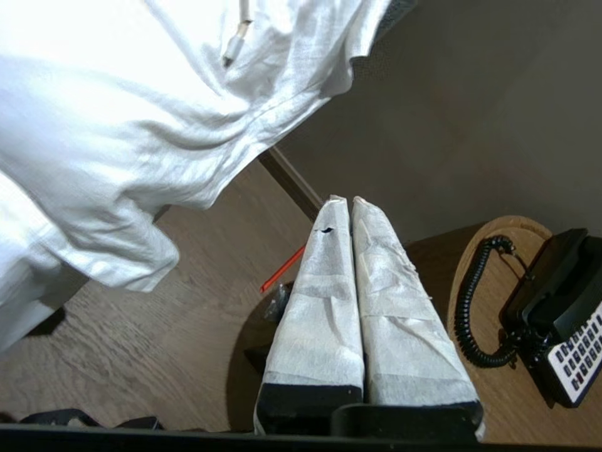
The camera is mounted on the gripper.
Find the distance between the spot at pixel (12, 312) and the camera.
36.8 cm or so.
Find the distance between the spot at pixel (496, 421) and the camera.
46.2 cm or so.
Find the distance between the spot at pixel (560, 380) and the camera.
49.3 cm or so.
